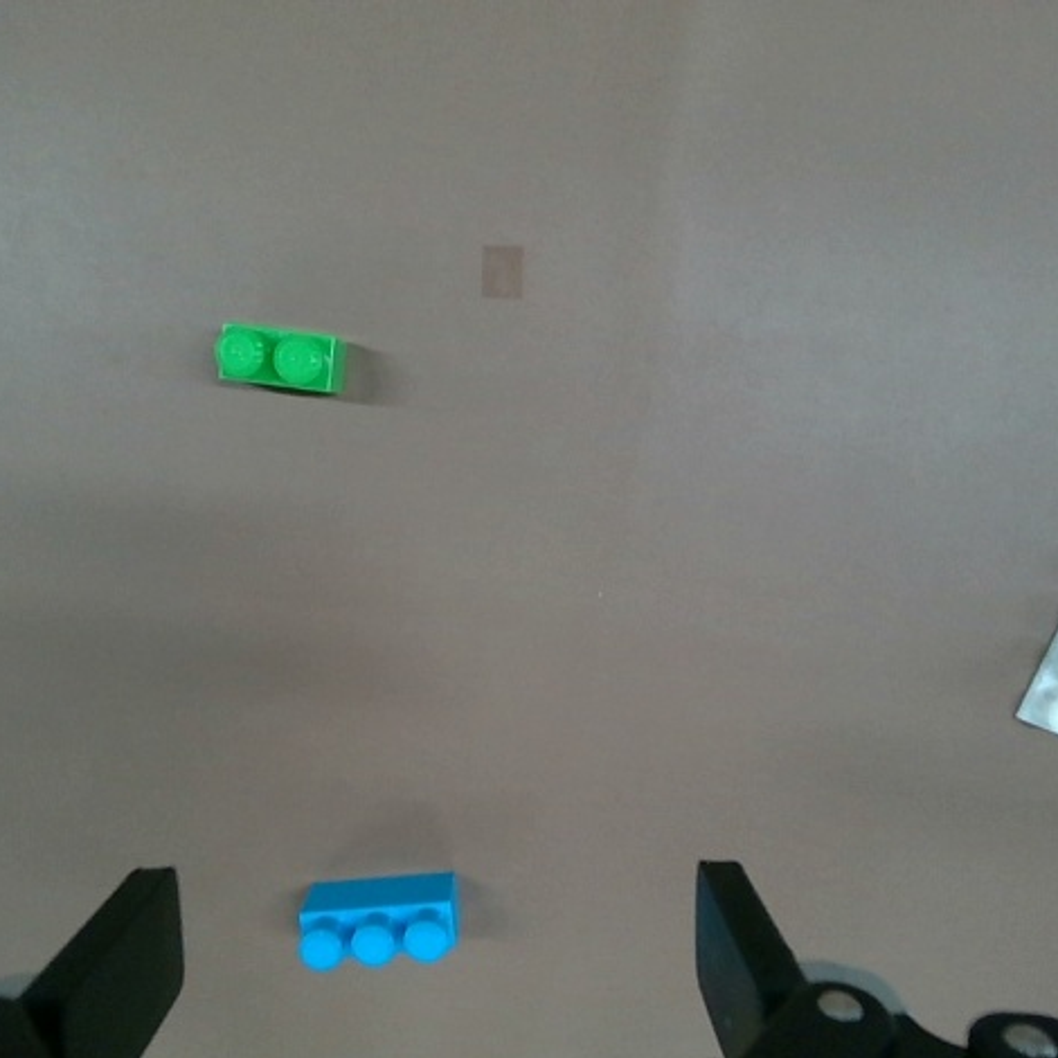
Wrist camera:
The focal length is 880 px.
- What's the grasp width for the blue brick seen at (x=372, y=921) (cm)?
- ~5.3 centimetres
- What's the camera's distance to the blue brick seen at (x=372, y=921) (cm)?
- ~53.3 centimetres
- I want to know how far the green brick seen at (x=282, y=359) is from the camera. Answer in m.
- ~0.474 metres
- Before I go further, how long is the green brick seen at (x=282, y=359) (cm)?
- ~6.9 centimetres
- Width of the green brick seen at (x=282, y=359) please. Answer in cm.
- ~3.0 centimetres
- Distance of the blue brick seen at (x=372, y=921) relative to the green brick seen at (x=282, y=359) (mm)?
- ~340 millimetres
